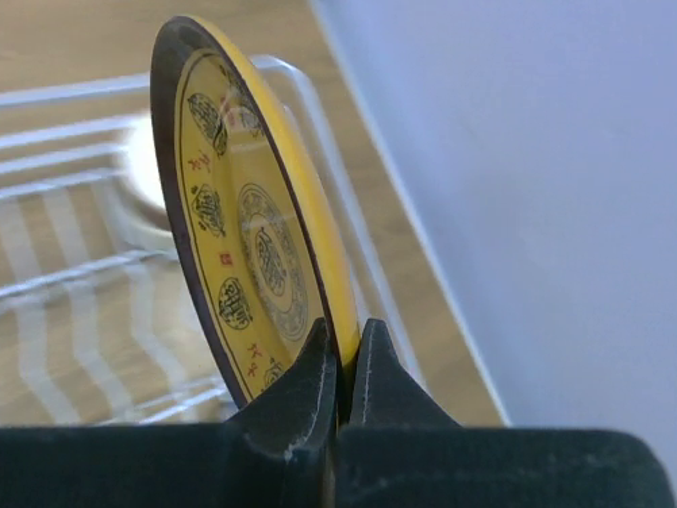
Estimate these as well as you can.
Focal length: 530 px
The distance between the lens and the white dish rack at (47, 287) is 0.370m.
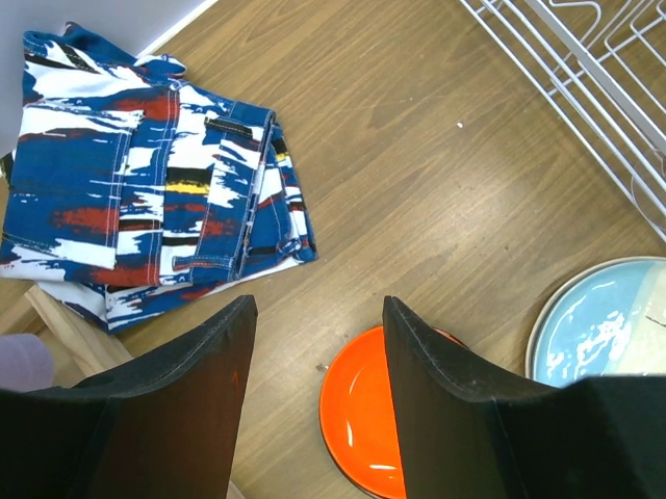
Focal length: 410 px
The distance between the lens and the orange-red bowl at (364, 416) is 0.369m.
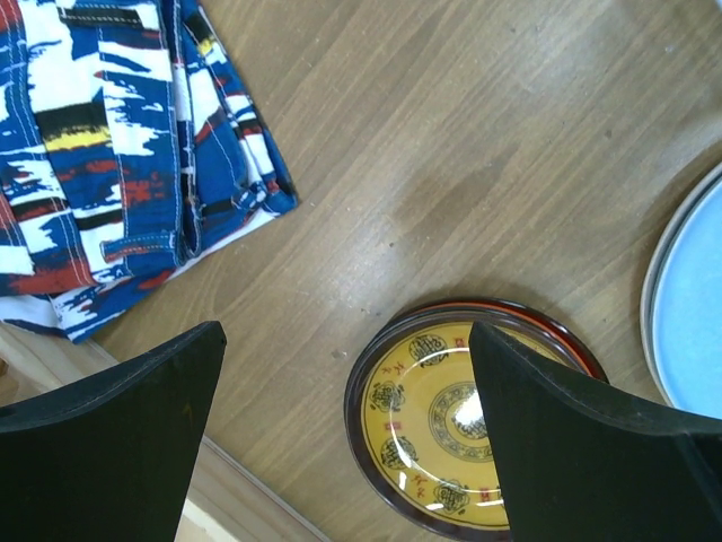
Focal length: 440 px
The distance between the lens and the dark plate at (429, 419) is 0.278m.
